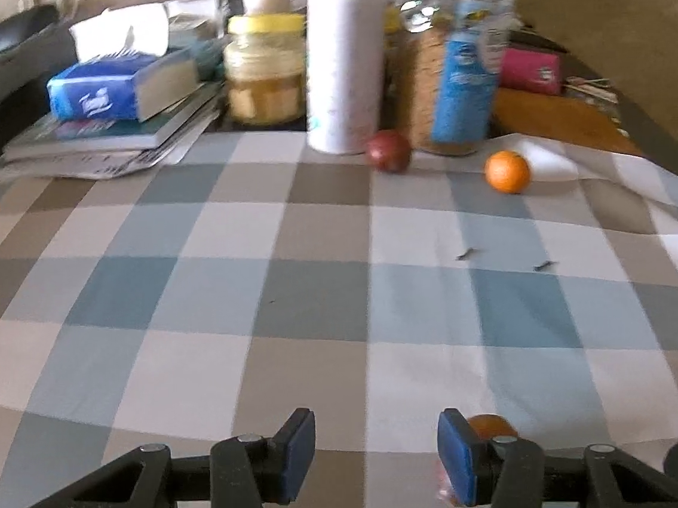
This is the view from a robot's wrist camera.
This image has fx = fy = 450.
1. Tell me the width of the dark red fruit in the real world. Use metres. No need to be exact. Digits only.
0.04
2. In the actual world, the yellow-lidded jar located at (x=264, y=69) is how far from the dark red fruit located at (x=387, y=151)? Use metres. No need to be exact. Digits only.
0.16
3. What depth would a depth sensor at the camera report for the yellow-lidded jar? Use metres. No need to be exact. Digits only.
0.37
